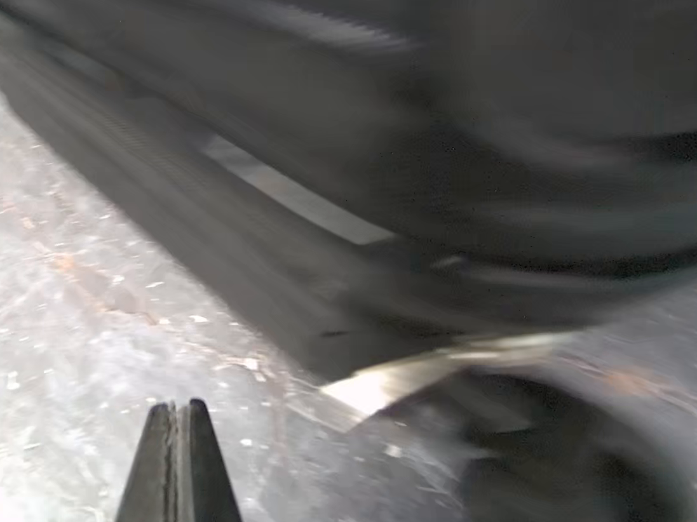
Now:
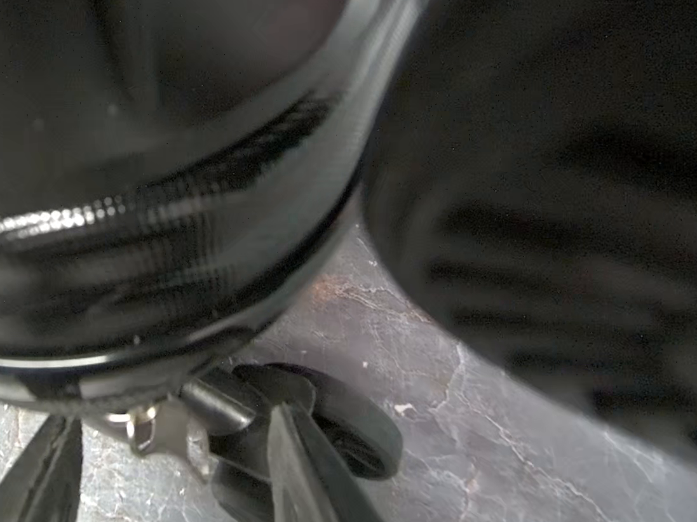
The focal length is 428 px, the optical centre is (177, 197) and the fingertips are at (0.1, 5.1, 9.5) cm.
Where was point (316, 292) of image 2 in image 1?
[621, 382]
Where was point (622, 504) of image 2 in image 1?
out of view
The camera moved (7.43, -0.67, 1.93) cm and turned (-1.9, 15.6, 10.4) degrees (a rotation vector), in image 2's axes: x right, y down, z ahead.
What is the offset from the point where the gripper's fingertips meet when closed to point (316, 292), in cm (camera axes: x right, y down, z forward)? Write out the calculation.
Match in image 1: (621, 382)
Lens distortion: small
With the camera's turn undone = (621, 382) rotated by (1.9, -15.6, -10.4) degrees = (444, 274)
Parallax in x = 444 - 316 = 128 px
Pixels from centre = 444 - 177 = 267 px
Depth = (focal length × move right - pixels from centre × move ahead) / parallax = (428 × 7.43 - 267 × 1.93) / 128 = (3180.04 - 515.31) / 128 = 2664.73 / 128 = 20.8 cm
Right of the camera ≈ 6.8 cm
Down from the camera ≈ 4.3 cm
Offset = (right, down, depth) - fingertips = (6.8, 4.3, 20.8) - (0.1, 5.1, 9.5) = (6.7, -0.8, 11.3) cm
Between the fingers? no
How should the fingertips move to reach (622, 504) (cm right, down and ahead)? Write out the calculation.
Match in image 1: out of view, so can't triangulate
Estimated depth ≈ 15.6 cm
Right of the camera ≈ 16.3 cm
Down from the camera ≈ 10.5 cm
Offset = (right, down, depth) - fingertips = (16.3, 10.5, 15.6) - (0.1, 5.1, 9.5) = (16.2, 5.4, 6.1) cm
Between the fingers? no
